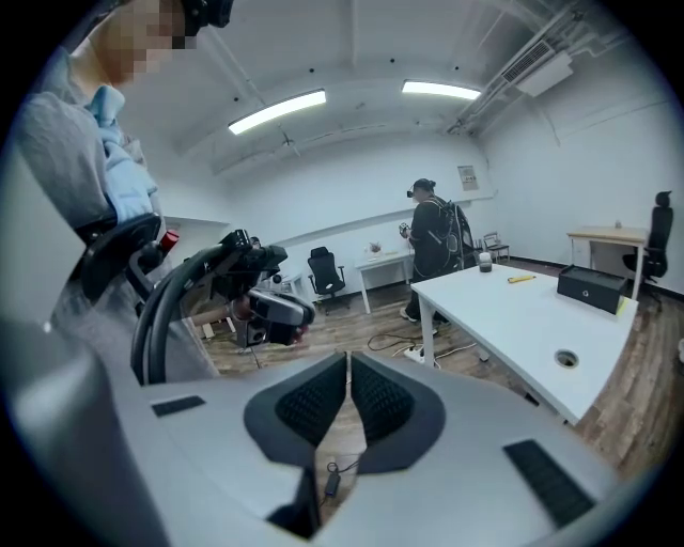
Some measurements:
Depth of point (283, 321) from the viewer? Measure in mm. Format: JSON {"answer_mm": 198}
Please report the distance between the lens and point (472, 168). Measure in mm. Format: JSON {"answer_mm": 2546}
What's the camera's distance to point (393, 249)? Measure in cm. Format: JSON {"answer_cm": 295.6}
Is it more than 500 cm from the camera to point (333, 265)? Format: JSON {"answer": false}
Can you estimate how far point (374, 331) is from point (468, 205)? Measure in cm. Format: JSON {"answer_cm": 310.7}
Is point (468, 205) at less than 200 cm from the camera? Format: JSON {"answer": false}
